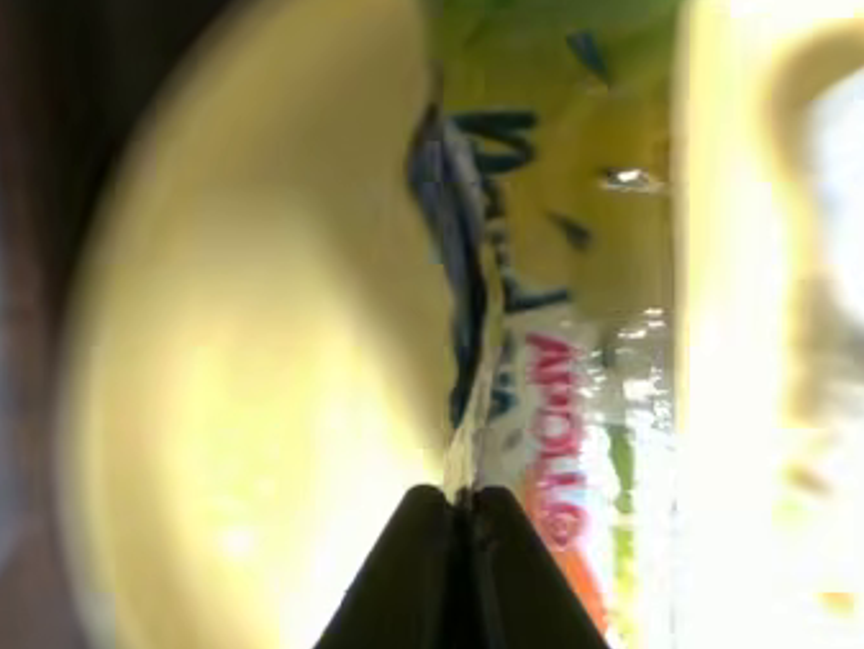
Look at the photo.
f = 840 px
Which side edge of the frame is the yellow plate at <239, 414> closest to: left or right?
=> left
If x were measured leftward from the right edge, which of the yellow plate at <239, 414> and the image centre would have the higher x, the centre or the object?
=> the object
